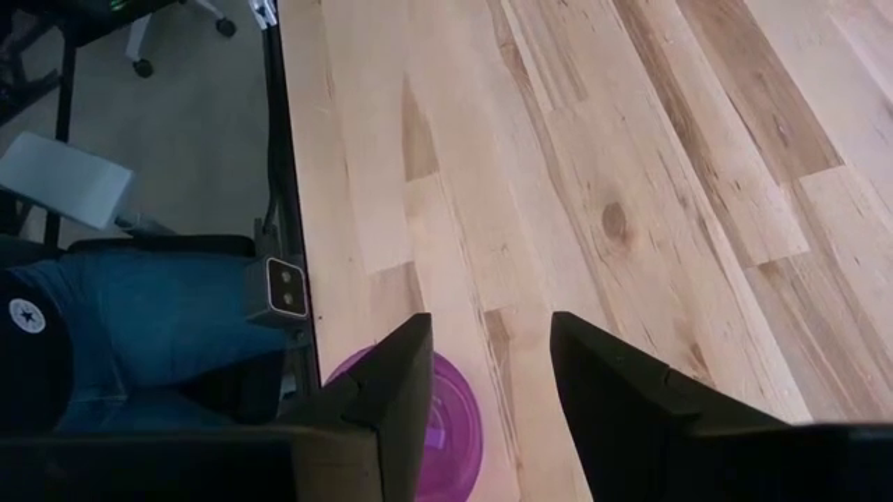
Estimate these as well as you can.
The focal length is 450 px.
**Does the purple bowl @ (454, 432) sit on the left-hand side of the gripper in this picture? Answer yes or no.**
yes

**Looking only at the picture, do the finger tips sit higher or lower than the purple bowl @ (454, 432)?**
The finger tips are higher in the picture.

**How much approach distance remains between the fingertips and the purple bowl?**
That'd be 16 centimeters.

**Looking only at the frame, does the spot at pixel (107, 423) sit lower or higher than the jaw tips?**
In the frame, the spot at pixel (107, 423) appears lower than the jaw tips.

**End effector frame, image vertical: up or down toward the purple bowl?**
In the picture, down.

